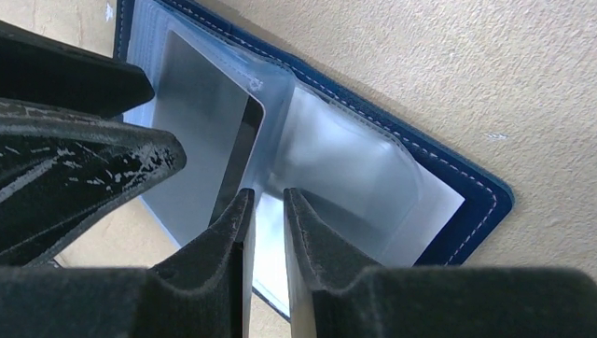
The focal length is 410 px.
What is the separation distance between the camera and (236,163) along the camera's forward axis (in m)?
0.145

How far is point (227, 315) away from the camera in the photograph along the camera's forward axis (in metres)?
0.066

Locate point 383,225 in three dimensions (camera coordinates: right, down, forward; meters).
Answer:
(0.027, 0.018, 0.132)

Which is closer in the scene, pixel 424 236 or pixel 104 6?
pixel 424 236

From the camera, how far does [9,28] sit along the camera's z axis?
12.3 cm

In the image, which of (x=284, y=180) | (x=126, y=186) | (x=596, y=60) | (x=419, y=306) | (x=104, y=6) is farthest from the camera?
(x=104, y=6)

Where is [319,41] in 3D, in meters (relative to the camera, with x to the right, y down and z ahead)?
(0.006, -0.040, 0.126)

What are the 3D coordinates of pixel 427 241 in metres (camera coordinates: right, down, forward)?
(0.039, 0.022, 0.127)

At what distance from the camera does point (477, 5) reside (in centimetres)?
10.1

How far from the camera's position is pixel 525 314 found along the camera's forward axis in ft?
0.108

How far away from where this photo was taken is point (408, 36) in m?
0.112

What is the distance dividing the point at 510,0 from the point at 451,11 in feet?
0.044

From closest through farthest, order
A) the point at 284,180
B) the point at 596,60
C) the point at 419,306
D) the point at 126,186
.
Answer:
the point at 419,306 < the point at 596,60 < the point at 126,186 < the point at 284,180

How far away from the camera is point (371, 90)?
0.123 metres

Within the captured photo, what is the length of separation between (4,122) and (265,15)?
0.082 m

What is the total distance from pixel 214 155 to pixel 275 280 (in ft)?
0.201

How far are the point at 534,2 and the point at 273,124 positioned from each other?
79 millimetres

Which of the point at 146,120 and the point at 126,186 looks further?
the point at 146,120

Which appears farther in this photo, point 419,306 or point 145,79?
point 145,79

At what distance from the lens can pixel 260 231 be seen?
165 mm

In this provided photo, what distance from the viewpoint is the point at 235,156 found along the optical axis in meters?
0.144

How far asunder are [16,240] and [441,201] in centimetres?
12.0

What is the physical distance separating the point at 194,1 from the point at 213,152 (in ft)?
0.182
